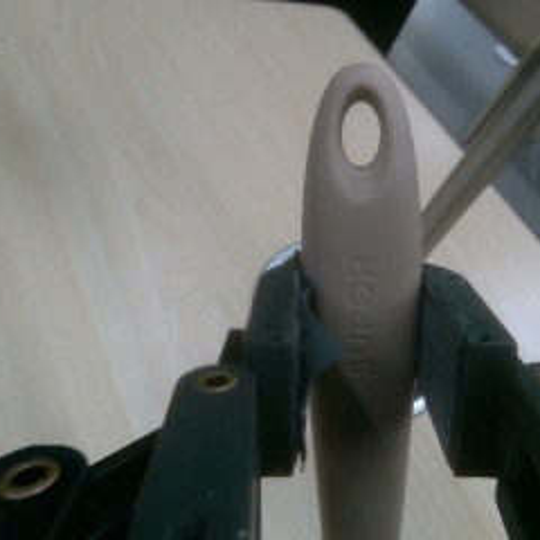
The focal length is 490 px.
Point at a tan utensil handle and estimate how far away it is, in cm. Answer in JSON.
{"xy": [363, 226], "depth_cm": 9.3}
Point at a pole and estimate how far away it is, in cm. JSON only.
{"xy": [514, 111], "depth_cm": 19.4}
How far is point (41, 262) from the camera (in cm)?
28.9
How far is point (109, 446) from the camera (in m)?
0.244
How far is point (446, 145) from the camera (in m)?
0.525
